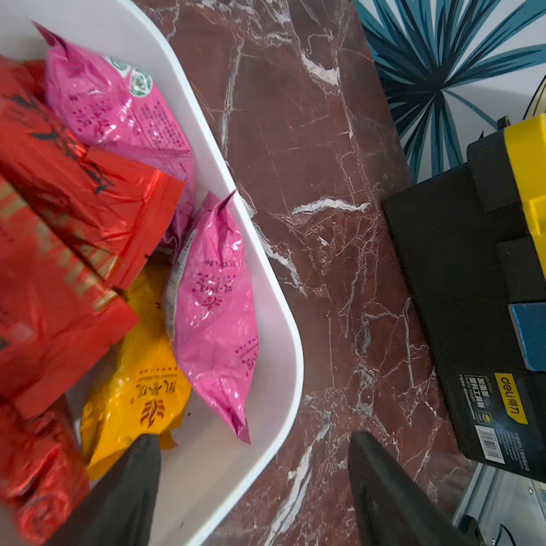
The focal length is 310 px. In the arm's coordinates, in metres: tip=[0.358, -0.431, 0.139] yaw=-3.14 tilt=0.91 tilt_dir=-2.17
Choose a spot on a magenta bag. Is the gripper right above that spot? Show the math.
Magenta bag: pixel (207, 298)
Where the gripper would land: (157, 404)
Gap right in the image: about 0.003 m
Gap up in the image: about 0.049 m
Image right, in the arm's axes = (cos(yaw), sin(yaw)) = (cos(-3.14), sin(-3.14)) = (-1.000, -0.002)
Image up, in the arm's axes = (-sin(yaw), cos(yaw)) = (0.002, -1.000)
Move = gap right * image right + gap up * image up = 0.003 * (-1.000, -0.002) + 0.049 * (0.002, -1.000) = (-0.003, -0.049) m
New position = tip + move = (0.358, -0.431) + (-0.003, -0.049) = (0.355, -0.480) m
Distance to move = sqrt((-0.003)^2 + (-0.049)^2) = 0.049 m
Lined up (within 0.02 m)? 0.049 >= 0.02, so no
